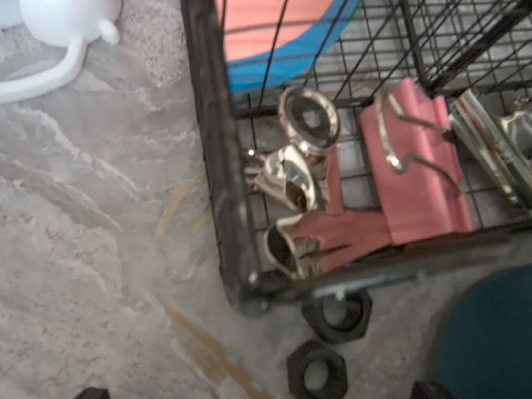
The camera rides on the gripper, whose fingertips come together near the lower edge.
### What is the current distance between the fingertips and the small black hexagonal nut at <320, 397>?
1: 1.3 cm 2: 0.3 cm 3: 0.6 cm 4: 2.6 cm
4: 2.6 cm

